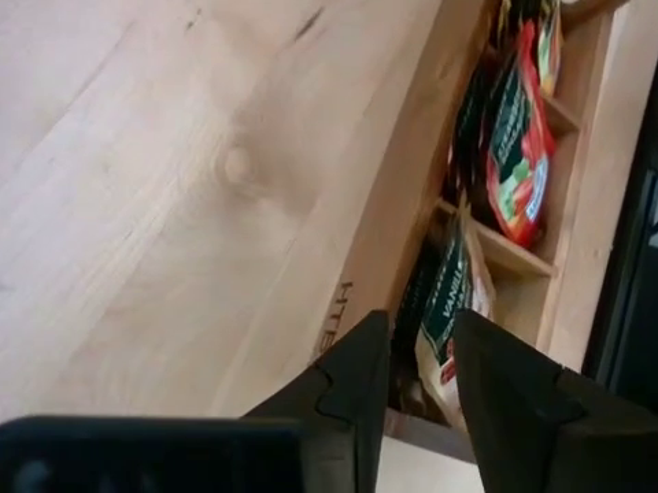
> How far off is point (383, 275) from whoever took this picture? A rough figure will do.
15 centimetres
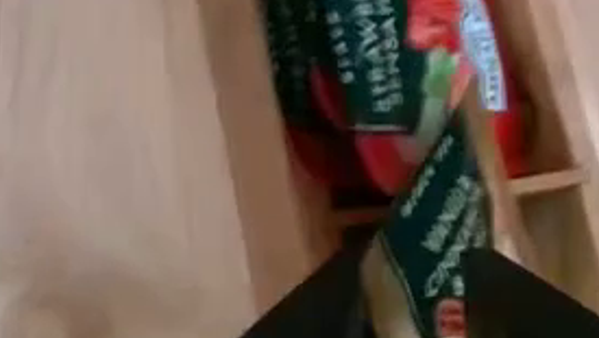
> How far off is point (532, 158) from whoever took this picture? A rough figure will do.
17 centimetres
